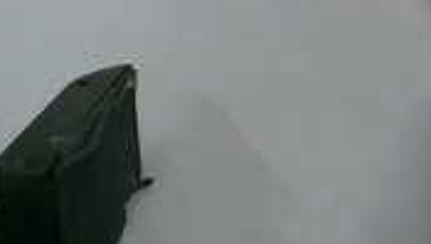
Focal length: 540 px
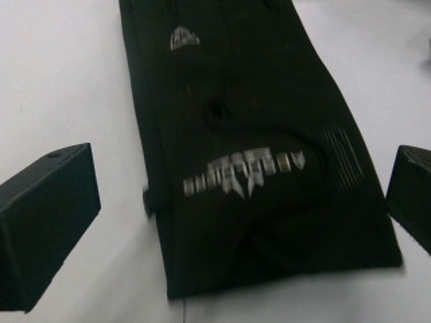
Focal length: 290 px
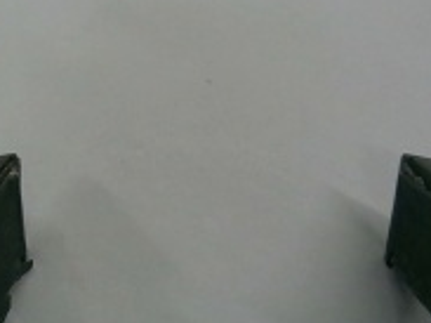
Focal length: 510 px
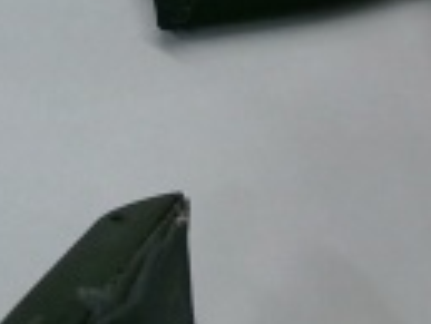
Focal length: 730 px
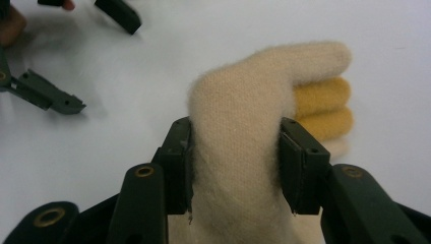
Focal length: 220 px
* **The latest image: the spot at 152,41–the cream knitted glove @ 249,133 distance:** 162 millimetres
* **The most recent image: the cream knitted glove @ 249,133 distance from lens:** 91 millimetres
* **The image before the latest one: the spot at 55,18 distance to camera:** 168 millimetres
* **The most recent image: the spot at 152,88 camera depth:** 185 millimetres
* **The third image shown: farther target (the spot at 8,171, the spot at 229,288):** the spot at 229,288
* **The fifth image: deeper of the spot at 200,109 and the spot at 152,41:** the spot at 152,41
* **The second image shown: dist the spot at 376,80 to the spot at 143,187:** 157 millimetres
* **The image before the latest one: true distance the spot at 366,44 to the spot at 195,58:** 35 millimetres
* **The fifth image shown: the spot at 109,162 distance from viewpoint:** 155 millimetres
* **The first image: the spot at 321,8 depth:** 124 millimetres
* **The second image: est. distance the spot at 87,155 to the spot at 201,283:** 58 millimetres
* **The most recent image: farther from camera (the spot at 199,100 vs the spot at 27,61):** the spot at 27,61
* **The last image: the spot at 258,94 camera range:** 102 millimetres
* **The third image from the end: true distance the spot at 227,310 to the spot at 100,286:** 26 millimetres
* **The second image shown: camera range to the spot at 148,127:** 150 millimetres
